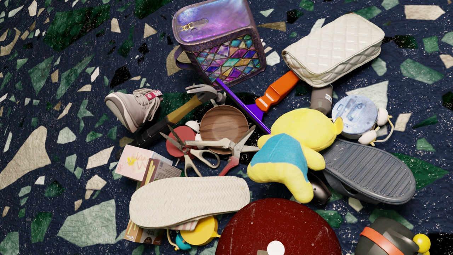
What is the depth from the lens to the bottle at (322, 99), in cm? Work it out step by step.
Edge pixels: (326, 85), (326, 114)
Actual size across the view ≈ 6.5 cm
Apparent size = 114 − 85 = 29 px
Focal length ≈ 320 px
Distance = focal length × actual size ÷ apparent size = 320 × 6.5 ÷ 29 = 71.7 cm
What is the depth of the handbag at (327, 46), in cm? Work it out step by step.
Edge pixels: (294, 73), (377, 25)
Actual size across the view ≈ 21.4 cm
Apparent size = √((377 − 294)² + (73 − 25)²) = 96 px
Distance = focal length × actual size ÷ apparent size = 320 × 21.4 ÷ 96 = 71.3 cm
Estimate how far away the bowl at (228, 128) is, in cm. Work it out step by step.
Edge pixels: (238, 109), (209, 149)
Actual size across the view ≈ 12.1 cm
Apparent size = √((238 − 209)² + (149 − 109)²) = 49 px
Distance = focal length × actual size ÷ apparent size = 320 × 12.1 ÷ 49 = 79.0 cm
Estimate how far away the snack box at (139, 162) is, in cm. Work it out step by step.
Edge pixels: (124, 147), (171, 165)
Actual size across the view ≈ 13.0 cm
Apparent size = √((171 − 124)² + (165 − 147)²) = 50 px
Distance = focal length × actual size ÷ apparent size = 320 × 13.0 ÷ 50 = 83.2 cm
